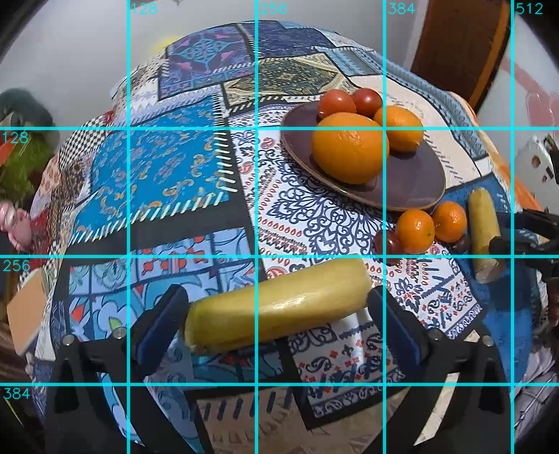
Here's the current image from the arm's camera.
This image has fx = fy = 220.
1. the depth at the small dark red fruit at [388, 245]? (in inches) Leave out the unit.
6
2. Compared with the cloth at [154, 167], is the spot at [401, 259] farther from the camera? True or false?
False
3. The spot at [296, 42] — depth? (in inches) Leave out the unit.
15
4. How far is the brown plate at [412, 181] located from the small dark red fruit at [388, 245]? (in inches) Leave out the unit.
4
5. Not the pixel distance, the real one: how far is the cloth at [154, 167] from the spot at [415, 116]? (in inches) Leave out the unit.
12
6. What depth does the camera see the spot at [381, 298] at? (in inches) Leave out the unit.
4
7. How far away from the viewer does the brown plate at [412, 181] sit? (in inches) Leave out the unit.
8
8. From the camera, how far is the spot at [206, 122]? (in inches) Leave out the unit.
10
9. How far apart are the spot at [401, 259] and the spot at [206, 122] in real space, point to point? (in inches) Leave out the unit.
11
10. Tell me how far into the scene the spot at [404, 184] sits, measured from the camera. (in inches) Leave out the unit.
8
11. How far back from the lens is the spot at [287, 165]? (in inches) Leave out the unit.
8
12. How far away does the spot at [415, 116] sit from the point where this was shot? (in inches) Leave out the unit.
8
